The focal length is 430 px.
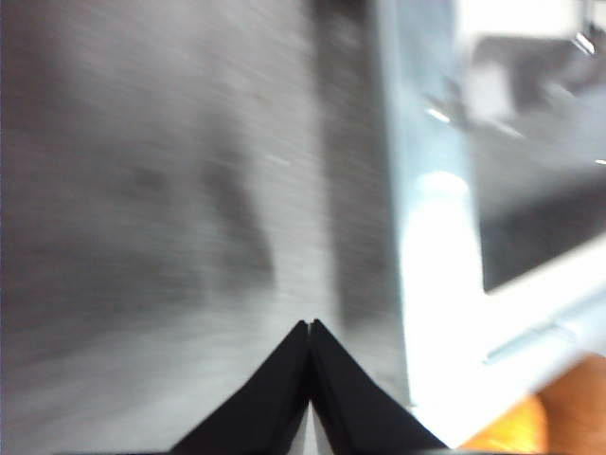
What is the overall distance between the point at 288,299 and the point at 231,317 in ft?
0.071

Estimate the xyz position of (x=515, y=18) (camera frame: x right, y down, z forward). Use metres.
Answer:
(0.101, -0.104, 0.213)

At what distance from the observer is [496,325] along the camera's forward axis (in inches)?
5.87

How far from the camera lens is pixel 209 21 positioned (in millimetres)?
127

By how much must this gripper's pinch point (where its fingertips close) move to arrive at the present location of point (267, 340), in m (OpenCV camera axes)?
(-0.015, 0.008, 0.022)

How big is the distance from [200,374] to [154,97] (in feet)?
0.272

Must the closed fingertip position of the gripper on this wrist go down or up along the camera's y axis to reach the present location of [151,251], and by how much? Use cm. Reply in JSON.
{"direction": "up", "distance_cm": 2.3}

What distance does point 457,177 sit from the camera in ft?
0.463

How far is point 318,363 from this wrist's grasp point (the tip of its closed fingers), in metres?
0.028

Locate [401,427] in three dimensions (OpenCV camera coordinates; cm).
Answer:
(1.5, 3.2, 6.9)

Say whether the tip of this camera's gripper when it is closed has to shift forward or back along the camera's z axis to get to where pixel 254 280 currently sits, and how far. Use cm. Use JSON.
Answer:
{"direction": "forward", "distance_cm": 1.8}

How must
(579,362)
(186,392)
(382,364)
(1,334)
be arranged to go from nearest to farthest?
1. (1,334)
2. (186,392)
3. (382,364)
4. (579,362)

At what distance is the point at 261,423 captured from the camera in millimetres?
74

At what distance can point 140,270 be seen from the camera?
0.395 feet

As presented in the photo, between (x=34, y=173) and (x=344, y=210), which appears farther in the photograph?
(x=344, y=210)

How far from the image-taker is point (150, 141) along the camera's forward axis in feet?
0.393

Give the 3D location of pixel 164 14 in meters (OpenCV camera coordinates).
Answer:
(-0.041, -0.059, 0.120)

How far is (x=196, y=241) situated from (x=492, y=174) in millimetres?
152

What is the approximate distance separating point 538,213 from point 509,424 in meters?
0.120

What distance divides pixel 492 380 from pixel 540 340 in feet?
0.103

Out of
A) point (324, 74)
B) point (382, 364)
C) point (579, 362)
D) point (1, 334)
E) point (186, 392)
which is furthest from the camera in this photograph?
point (579, 362)

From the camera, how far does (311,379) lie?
0.108 meters

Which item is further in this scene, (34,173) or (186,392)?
(186,392)

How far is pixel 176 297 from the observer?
0.127 metres

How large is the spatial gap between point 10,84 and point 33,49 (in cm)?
1.0

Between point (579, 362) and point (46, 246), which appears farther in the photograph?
point (579, 362)

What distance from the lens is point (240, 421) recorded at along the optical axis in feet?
0.246
